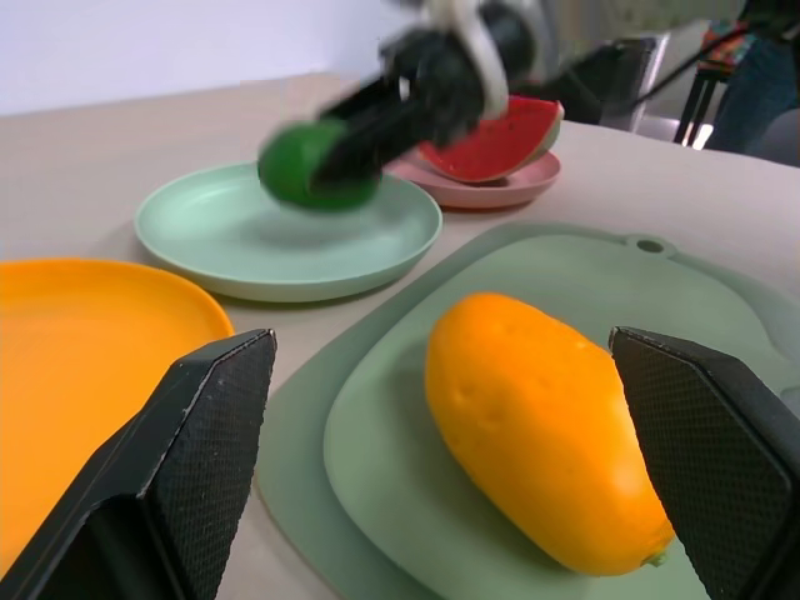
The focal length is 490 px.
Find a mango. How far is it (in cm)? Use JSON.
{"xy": [544, 431], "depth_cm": 13.5}
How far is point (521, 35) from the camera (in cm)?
25.7
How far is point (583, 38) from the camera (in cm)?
26.4
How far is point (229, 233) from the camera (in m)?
0.314
